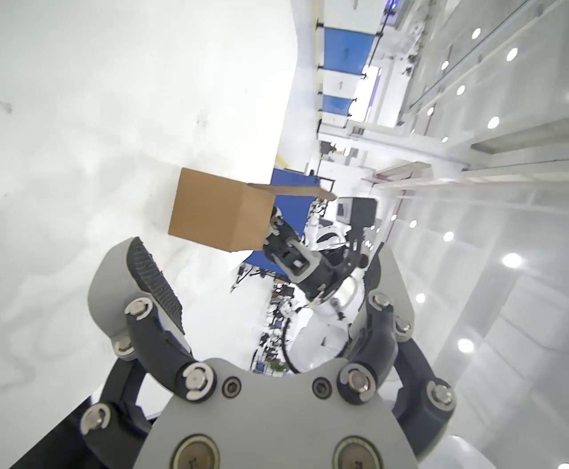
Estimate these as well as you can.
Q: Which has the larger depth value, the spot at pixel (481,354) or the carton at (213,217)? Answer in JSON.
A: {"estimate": "spot at pixel (481,354)"}
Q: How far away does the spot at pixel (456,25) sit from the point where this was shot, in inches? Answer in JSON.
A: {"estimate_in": 182.1}
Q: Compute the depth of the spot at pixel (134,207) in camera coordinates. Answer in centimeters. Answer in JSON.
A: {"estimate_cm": 18.8}
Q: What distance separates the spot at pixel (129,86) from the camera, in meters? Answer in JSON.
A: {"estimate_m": 0.149}
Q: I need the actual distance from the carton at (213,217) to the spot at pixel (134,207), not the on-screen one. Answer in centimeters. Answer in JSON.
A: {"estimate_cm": 7.6}
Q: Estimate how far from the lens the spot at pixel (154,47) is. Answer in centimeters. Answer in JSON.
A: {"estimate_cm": 15.7}
